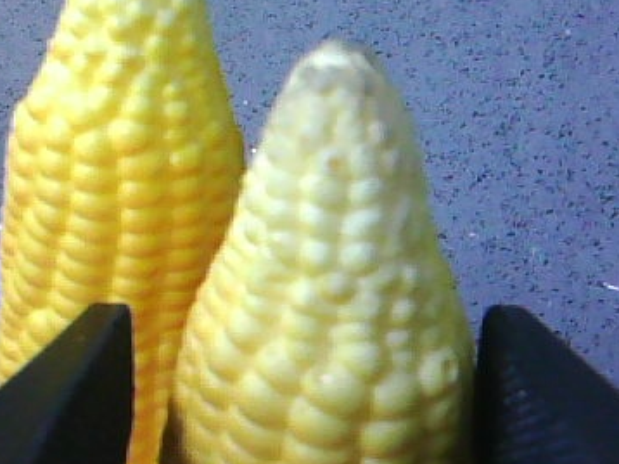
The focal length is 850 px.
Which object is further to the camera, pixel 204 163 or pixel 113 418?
pixel 204 163

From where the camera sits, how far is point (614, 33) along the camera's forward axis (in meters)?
0.392

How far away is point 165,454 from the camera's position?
0.398 feet

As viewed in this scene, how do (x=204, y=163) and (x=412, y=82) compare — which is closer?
(x=204, y=163)

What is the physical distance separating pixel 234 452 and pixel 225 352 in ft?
0.043

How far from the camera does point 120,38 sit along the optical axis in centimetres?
13.0

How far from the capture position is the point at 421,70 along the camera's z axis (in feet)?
1.339

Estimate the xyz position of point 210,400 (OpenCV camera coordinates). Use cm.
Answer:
(-1.2, 2.1, 11.0)

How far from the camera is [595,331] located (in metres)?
0.312

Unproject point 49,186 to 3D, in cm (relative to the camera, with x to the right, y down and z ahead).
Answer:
(-4.2, -0.8, 14.0)

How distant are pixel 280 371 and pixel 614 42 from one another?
1.100ft

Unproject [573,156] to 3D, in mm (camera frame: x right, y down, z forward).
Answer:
(110, -32, 358)

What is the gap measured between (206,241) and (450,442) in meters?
0.054

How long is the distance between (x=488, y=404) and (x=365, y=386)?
0.020 metres

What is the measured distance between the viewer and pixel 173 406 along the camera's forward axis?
118mm

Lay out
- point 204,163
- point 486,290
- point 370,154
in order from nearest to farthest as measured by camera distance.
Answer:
1. point 370,154
2. point 204,163
3. point 486,290

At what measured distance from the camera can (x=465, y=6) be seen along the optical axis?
42.7 cm

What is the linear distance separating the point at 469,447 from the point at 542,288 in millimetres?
221

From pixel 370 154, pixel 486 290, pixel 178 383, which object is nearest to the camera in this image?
pixel 370 154

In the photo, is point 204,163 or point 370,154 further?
point 204,163

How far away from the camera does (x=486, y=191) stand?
0.359 m

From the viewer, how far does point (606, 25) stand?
1.299 feet

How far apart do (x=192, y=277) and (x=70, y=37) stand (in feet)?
0.143
